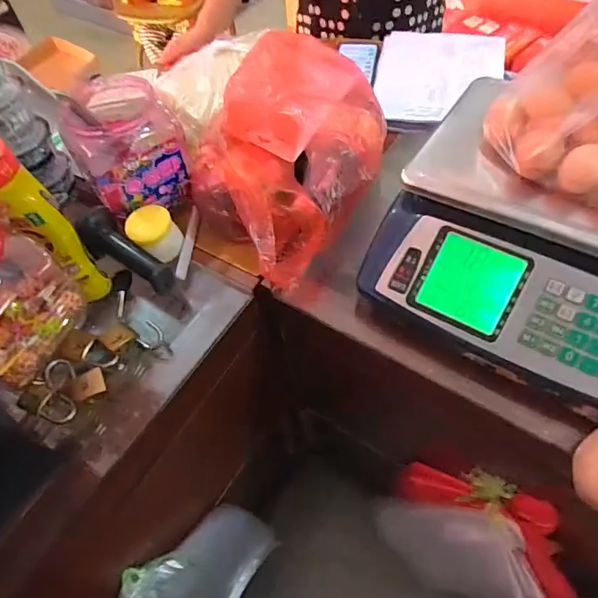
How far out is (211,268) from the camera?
1.971 feet

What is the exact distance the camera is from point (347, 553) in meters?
1.186

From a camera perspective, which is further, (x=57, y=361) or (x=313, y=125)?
(x=313, y=125)

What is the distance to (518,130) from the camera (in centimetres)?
47.2

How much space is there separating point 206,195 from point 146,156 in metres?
0.094

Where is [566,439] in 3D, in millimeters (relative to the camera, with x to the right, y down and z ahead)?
(270, 142, 461)

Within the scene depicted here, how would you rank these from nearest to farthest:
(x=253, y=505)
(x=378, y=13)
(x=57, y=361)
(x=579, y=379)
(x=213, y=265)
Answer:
(x=579, y=379) → (x=57, y=361) → (x=213, y=265) → (x=378, y=13) → (x=253, y=505)

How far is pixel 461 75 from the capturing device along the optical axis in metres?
0.775

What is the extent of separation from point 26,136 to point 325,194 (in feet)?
1.333

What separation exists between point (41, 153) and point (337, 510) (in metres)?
1.053

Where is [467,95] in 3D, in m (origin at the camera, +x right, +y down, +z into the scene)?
(0.218, -0.264, 0.590)

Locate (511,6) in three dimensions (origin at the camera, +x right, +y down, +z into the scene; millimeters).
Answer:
(812, -1119, 1739)

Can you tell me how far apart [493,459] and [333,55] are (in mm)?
840

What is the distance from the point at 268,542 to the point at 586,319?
76.3cm

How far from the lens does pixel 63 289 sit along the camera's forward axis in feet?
1.655

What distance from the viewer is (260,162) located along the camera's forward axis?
601mm

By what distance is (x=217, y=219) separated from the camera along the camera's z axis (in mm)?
588

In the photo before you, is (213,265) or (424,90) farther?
(424,90)

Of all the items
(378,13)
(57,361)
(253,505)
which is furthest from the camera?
(253,505)

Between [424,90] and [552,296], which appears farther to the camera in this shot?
[424,90]

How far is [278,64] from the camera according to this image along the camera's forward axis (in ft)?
1.880

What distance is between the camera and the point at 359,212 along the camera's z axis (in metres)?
0.712

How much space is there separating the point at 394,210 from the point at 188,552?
58.5 centimetres
